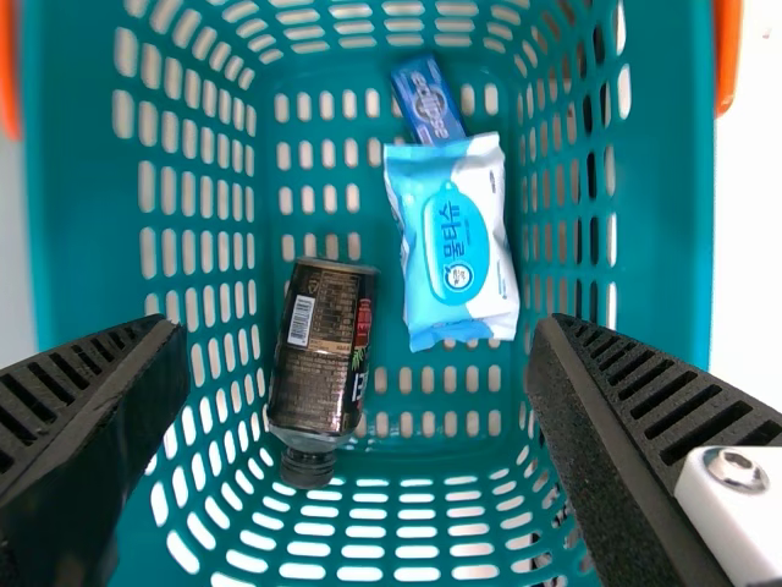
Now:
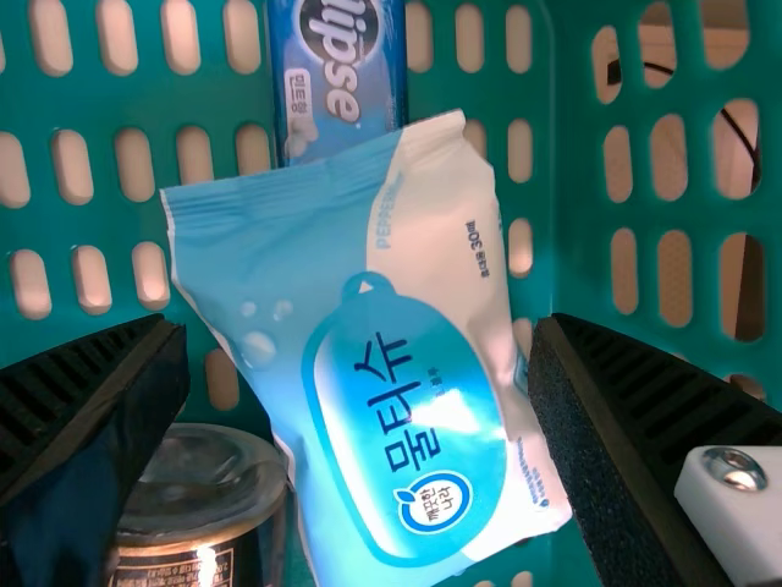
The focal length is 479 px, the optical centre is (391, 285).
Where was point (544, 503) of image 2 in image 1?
[504, 297]
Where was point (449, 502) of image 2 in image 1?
[463, 278]
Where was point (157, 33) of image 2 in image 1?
[364, 104]
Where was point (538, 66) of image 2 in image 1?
[524, 111]
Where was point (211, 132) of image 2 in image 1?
[381, 141]
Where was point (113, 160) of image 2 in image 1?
[343, 152]
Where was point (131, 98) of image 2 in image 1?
[353, 128]
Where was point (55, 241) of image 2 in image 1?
[319, 183]
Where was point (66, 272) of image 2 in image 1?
[322, 195]
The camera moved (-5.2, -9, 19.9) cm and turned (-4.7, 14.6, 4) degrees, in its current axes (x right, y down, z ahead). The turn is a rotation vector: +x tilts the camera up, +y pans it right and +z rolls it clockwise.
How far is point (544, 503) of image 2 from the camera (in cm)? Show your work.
Same point in image 1: (504, 297)
Lens distortion: small
With the camera's turn undone = (504, 297) rotated by (4.7, -14.6, -4) degrees = (379, 254)
Parallax in y = 254 - 503 = -249 px
Pixels from centre = 254 - 285 = -31 px
Depth = (focal length · move down - pixels from centre · move ahead) / parallax = (479 · (-9) - (-31) · 19.9) / (-249) = (-4311 - (-616.9)) / (-249) = -3694.1 / (-249) = 14.8 cm
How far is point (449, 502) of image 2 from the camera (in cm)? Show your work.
Same point in image 1: (463, 278)
Lens distortion: small
With the camera's turn undone = (463, 278) rotated by (4.7, -14.6, -4) degrees = (338, 238)
Parallax in y = 238 - 502 = -264 px
Pixels from centre = 238 - 285 = -47 px
Depth = (focal length · move down - pixels from centre · move ahead) / parallax = (479 · (-9) - (-47) · 19.9) / (-264) = (-4311 - (-935.3)) / (-264) = -3375.7 / (-264) = 12.8 cm
